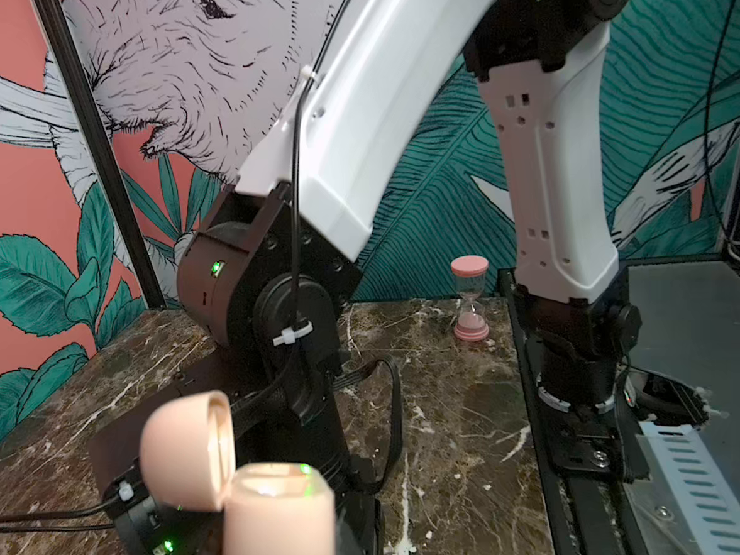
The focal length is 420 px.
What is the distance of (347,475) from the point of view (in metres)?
0.238

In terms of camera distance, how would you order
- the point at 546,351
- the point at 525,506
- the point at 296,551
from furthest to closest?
1. the point at 546,351
2. the point at 525,506
3. the point at 296,551

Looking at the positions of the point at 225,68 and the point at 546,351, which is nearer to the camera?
the point at 546,351

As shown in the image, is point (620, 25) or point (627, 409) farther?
point (620, 25)

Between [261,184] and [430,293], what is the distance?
66.0 cm

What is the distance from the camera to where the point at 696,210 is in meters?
0.720

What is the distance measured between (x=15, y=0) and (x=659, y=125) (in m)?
1.016

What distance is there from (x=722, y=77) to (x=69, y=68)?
1.005 meters

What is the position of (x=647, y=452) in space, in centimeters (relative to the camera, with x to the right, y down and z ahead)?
(24.1, 15.0, 44.0)

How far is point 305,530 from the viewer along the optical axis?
0.067 m

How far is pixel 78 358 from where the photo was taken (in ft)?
2.334

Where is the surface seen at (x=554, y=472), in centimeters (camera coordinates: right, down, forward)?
(16.2, 16.9, 42.7)

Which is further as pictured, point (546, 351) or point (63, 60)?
point (63, 60)

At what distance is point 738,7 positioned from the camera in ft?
2.048

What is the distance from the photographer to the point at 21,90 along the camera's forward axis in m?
0.641

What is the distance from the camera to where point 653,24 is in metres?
0.636

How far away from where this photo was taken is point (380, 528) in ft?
0.910

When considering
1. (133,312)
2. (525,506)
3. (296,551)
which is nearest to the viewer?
(296,551)

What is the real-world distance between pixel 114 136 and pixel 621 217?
2.943ft

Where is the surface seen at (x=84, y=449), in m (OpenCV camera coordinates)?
(-0.382, 0.217, 0.493)

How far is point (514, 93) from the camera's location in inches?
12.51

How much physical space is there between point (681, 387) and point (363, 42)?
0.488 m

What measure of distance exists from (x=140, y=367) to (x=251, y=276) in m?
0.606
